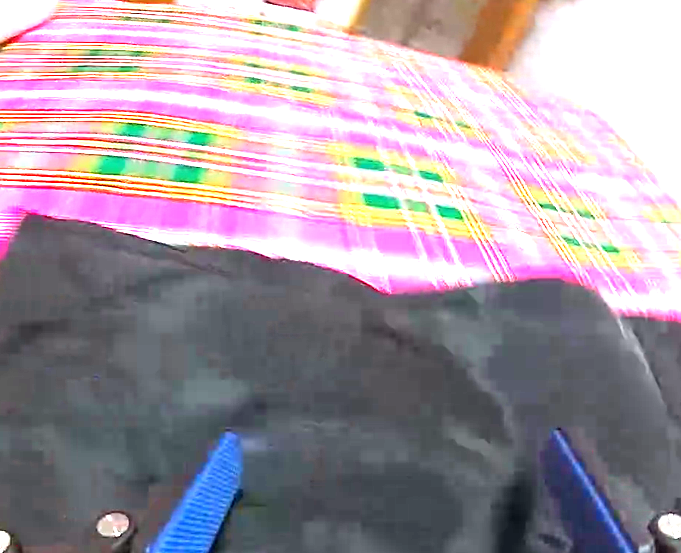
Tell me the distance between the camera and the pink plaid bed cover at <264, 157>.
Close to 470 millimeters.
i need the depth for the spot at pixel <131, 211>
The camera is 352 millimeters from the spot at pixel <131, 211>.
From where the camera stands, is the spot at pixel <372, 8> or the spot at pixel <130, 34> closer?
Looks like the spot at pixel <130, 34>.
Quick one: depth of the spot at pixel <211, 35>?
Its depth is about 723 millimeters.
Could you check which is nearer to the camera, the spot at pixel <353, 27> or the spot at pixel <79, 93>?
the spot at pixel <79, 93>
